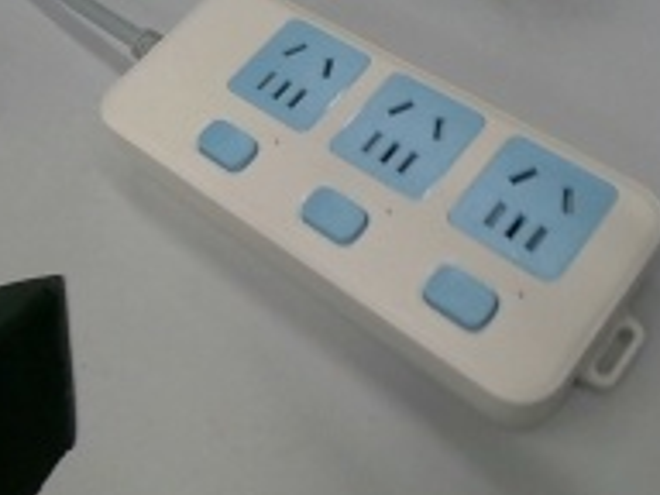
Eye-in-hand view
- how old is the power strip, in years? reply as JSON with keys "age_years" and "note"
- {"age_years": null, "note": "can't tell its age from a photo"}
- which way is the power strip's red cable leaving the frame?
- cable's grey, not red; exits top left
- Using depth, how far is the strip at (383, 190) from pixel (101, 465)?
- 11.3 cm
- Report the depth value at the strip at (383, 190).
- 20.9 cm
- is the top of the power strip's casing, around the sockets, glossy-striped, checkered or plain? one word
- plain
